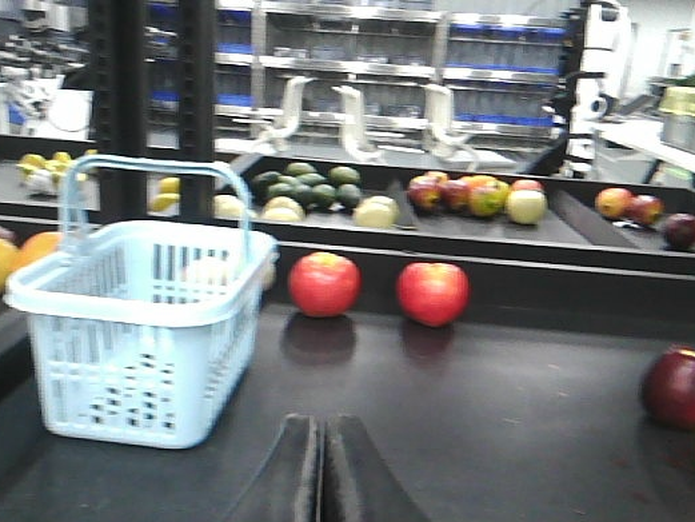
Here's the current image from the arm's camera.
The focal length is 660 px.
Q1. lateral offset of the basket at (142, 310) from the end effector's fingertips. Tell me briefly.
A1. Something like 13.8 centimeters left.

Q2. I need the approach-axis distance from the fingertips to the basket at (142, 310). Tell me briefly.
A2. The basket at (142, 310): 39.2 centimeters.

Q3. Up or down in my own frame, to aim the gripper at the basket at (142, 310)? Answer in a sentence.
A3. Shift down.

